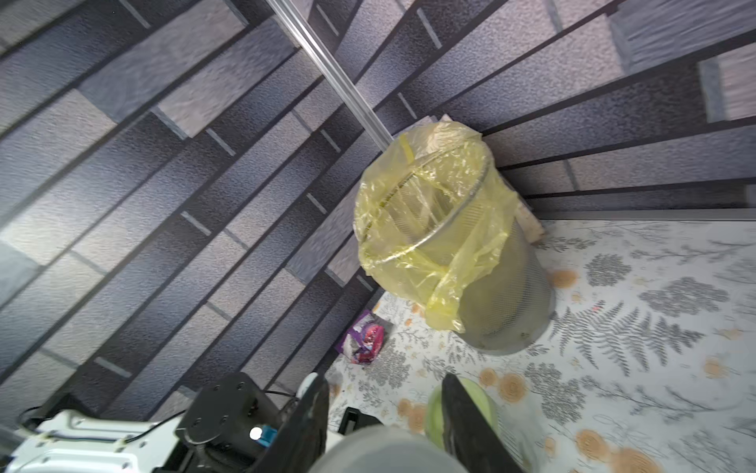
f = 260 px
My fingers vs the yellow bag at 437,204: how far apart, left to right? Roughly is fine. Answer: right by 10 centimeters
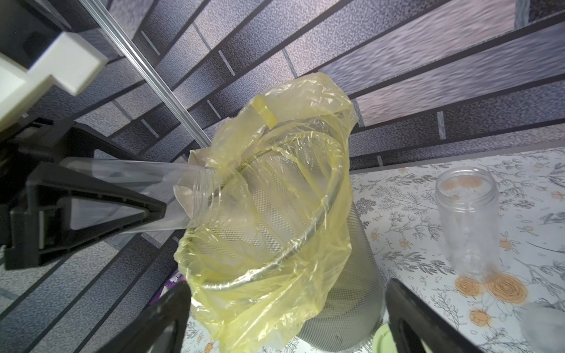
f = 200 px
My fingers vs the smaller jar at 465,186: how far apart, left to right? Roughly is fine. Answer: right by 21 centimeters
